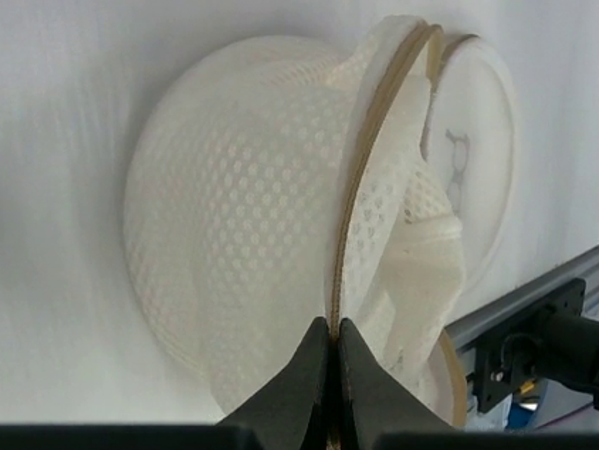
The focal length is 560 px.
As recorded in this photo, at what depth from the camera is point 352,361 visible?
0.111m

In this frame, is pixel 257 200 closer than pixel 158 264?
Yes

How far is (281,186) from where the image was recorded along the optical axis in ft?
0.503

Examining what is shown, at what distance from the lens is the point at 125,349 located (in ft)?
0.721

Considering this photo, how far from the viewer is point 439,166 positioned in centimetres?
34.2

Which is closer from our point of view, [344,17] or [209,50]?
[209,50]

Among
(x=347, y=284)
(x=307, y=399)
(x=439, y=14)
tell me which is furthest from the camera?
(x=439, y=14)

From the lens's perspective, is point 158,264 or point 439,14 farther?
point 439,14

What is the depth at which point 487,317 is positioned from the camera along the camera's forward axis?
419 millimetres

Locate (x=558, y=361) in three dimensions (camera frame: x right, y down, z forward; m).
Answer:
(0.219, 0.115, 0.448)

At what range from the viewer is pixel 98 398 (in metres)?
0.215

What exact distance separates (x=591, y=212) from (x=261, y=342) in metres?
0.486

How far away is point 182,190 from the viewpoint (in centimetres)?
18.0

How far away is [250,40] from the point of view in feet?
0.750

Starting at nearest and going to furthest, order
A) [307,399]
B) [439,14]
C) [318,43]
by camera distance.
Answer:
[307,399] < [318,43] < [439,14]

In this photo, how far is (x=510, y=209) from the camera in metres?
0.414

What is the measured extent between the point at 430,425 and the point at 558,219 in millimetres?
464

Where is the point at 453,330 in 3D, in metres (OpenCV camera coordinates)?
(0.112, 0.076, 0.392)

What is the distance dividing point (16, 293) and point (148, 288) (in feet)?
0.137

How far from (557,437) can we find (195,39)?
211 mm

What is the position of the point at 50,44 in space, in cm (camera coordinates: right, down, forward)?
(-7.8, -5.6, 18.5)

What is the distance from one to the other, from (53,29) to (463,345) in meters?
0.330

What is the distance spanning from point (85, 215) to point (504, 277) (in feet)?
1.108
